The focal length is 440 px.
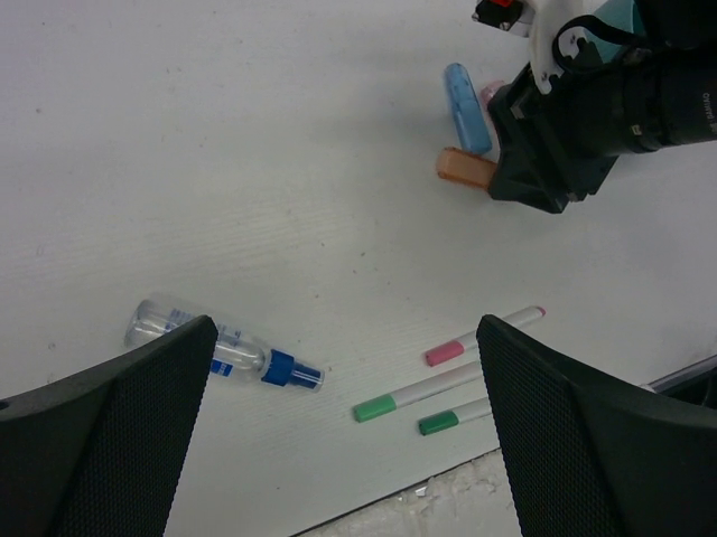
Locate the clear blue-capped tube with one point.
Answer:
[224, 352]

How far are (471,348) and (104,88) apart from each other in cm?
33.7

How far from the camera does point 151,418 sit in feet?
0.341

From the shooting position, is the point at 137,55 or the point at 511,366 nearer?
the point at 511,366

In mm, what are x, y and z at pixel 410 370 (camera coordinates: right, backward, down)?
(36, -352, 80)

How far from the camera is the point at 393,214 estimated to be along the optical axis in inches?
14.20

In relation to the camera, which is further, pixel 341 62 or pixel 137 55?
pixel 341 62

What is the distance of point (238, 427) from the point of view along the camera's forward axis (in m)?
0.304

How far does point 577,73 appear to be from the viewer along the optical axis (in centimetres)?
26.3

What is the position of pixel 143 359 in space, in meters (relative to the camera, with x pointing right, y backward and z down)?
(-0.052, -0.102, 0.021)

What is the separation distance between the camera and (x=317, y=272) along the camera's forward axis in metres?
0.334

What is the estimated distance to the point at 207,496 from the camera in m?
0.293

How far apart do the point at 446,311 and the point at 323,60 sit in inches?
9.03

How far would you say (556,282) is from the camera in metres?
0.411

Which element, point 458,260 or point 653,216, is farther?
point 653,216

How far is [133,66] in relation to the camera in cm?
30.3

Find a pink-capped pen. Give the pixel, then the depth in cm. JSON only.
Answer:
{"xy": [449, 350], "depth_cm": 35.8}

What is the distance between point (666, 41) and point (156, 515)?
27.5 cm

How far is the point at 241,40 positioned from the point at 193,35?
0.113 feet
